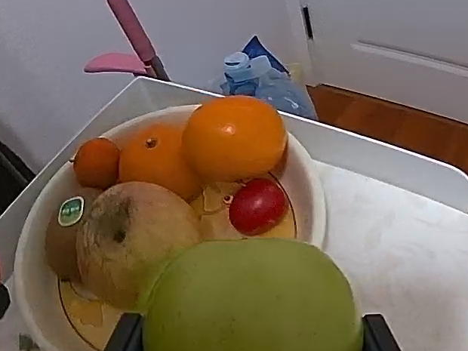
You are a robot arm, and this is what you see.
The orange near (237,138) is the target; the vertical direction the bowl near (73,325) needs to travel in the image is up.
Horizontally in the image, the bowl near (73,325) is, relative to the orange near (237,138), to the left.
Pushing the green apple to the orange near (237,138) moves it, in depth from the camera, farther
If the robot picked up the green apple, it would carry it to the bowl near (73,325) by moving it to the left in the frame.
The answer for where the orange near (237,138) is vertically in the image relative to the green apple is up.
